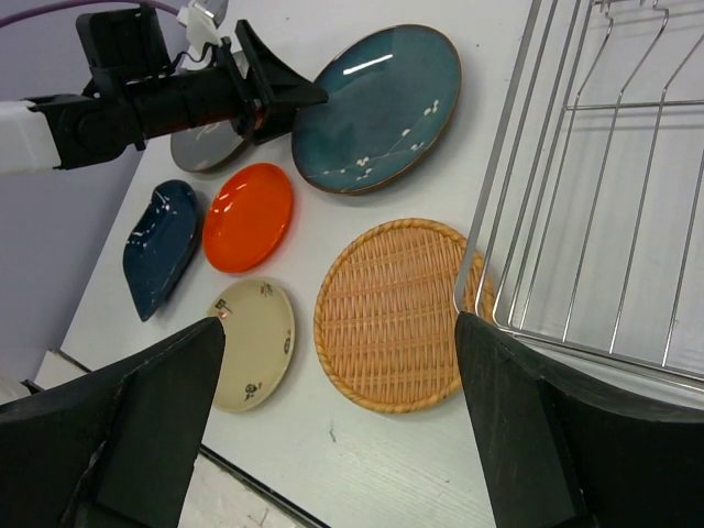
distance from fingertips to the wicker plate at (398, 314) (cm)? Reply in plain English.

The separation between the fingertips and the wicker plate at (398, 314) measures 25.6cm.

